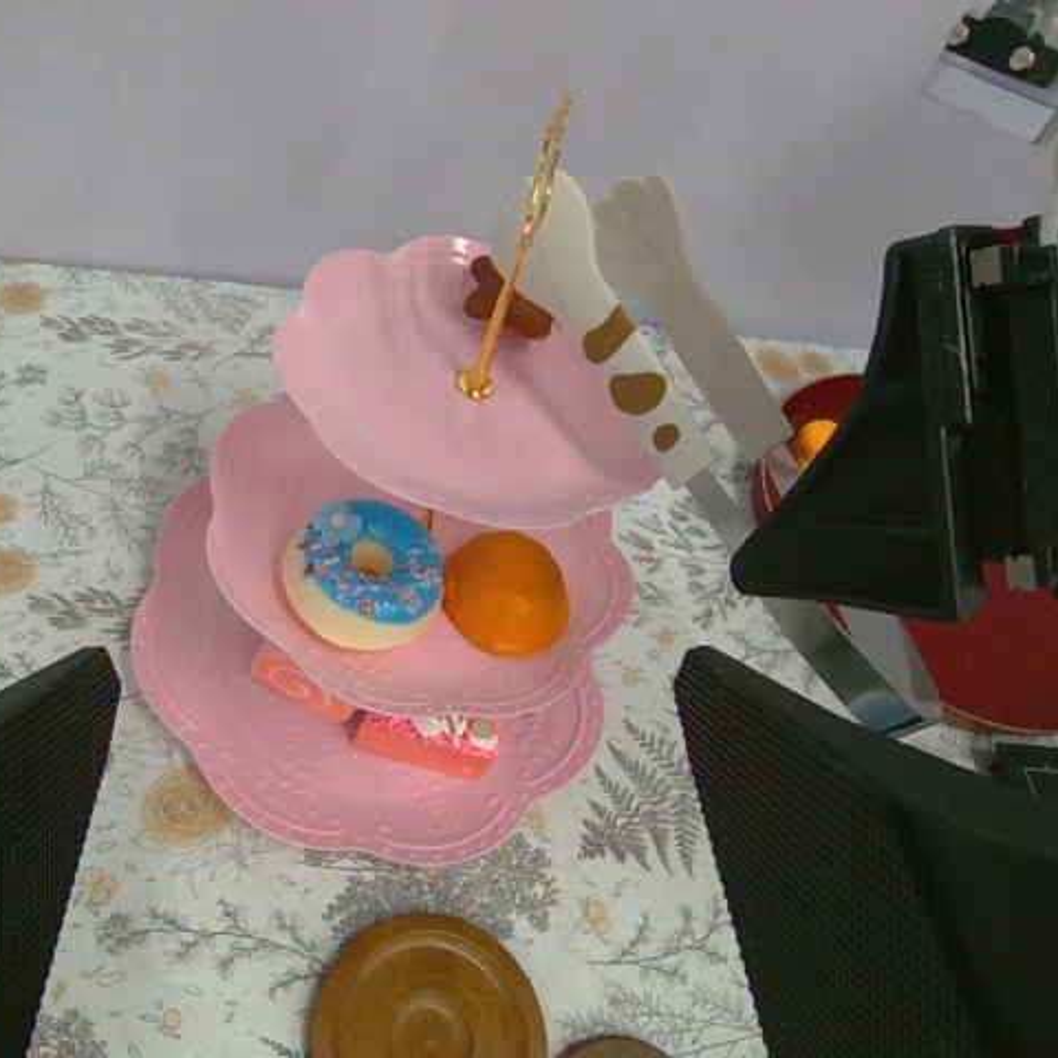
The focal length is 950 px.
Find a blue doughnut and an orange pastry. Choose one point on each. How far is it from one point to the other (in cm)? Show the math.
Blue doughnut: at (393, 596), depth ≈ 38.7 cm
Orange pastry: at (503, 583), depth ≈ 41.9 cm
Offset across the image ≈ 4.8 cm
Depth offset = 41.9 − 38.7 = 3.2 cm
Total distance = √(offset across the image² + depth offset²) = √(4.8² + 3.2²) = 5.8 cm
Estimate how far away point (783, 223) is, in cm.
69.3
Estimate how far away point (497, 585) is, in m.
0.418
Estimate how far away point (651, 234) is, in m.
0.339
